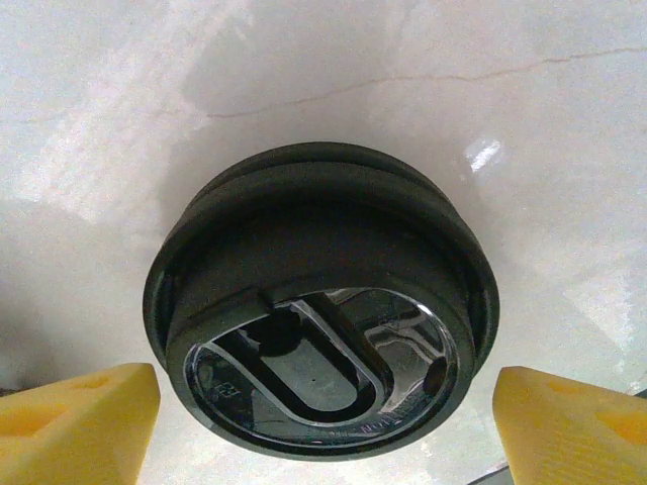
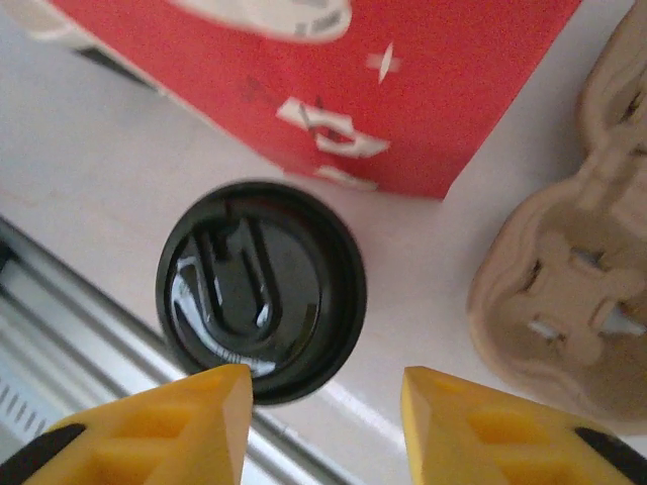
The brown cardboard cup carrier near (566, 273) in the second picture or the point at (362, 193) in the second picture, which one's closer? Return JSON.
{"value": "brown cardboard cup carrier near (566, 273) in the second picture"}
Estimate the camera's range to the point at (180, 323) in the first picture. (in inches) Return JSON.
{"value_in": 3.2}
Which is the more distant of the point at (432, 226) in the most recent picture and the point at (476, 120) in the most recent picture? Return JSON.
{"value": "point at (432, 226) in the most recent picture"}
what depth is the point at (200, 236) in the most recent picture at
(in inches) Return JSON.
{"value_in": 5.7}
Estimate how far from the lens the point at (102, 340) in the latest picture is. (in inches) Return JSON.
{"value_in": 11.8}
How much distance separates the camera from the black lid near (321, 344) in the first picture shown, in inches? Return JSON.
{"value_in": 3.3}
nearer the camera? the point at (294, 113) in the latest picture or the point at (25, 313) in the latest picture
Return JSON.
{"value": "point at (294, 113) in the latest picture"}
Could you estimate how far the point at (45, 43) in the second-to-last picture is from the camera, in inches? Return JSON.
{"value_in": 3.4}
